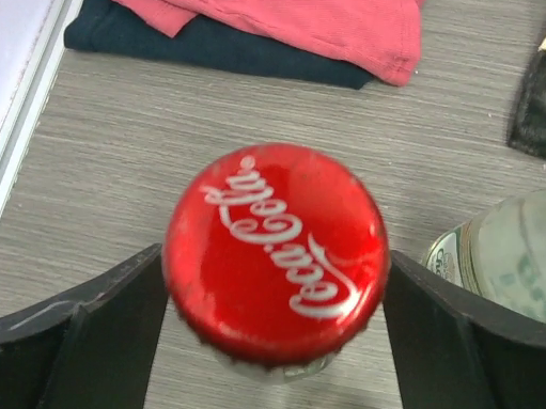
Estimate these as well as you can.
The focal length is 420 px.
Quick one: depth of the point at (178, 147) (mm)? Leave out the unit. 317
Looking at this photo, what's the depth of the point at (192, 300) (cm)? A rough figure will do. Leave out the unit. 11
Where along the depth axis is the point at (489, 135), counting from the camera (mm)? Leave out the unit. 318
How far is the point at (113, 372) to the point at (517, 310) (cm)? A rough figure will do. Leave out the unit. 17
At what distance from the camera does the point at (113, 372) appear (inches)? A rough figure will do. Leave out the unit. 4
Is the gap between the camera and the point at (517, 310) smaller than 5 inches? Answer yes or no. no
